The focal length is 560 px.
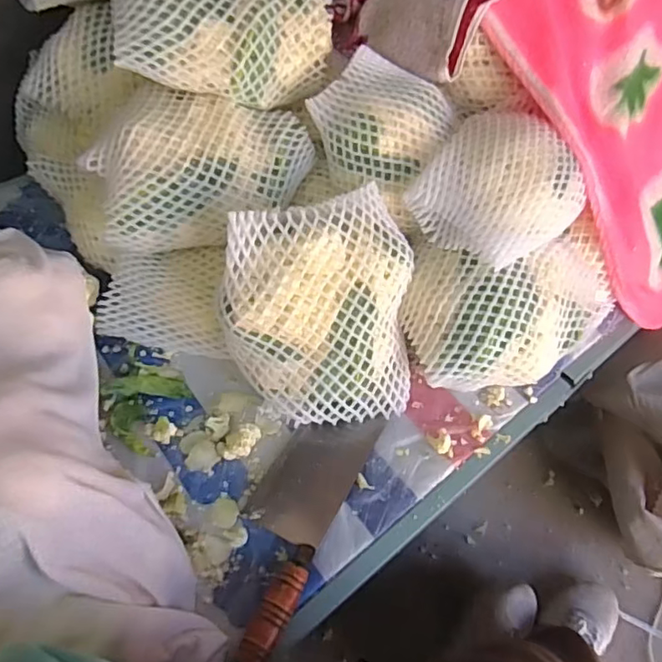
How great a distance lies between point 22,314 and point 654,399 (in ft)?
2.89

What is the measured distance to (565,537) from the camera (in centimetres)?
94.8

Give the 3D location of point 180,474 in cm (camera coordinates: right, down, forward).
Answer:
(-15.0, 14.4, 59.6)

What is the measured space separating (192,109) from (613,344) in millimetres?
598

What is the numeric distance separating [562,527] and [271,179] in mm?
761

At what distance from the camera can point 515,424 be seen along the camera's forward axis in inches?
25.11

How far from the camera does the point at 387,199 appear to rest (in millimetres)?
628

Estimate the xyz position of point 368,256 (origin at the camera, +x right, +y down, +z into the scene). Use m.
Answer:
(0.042, -0.080, 0.579)

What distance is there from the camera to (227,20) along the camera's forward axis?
584 mm

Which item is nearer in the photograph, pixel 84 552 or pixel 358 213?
pixel 84 552

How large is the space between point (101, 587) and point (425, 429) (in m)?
0.34

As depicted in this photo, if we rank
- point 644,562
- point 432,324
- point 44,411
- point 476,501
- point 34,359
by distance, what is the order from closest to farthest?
1. point 44,411
2. point 34,359
3. point 432,324
4. point 644,562
5. point 476,501

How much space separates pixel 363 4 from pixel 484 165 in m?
0.29

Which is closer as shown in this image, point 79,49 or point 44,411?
point 44,411

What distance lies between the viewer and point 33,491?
0.40m

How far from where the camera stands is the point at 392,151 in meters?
0.61

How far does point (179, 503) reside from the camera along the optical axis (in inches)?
22.73

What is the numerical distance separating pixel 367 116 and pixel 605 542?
31.56 inches

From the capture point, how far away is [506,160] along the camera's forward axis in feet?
1.94

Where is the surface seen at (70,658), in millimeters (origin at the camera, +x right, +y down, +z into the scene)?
(-139, 177, 327)

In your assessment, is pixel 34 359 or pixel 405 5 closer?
pixel 34 359

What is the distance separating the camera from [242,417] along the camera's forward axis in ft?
2.10

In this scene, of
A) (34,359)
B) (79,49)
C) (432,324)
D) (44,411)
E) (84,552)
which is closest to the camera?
(84,552)
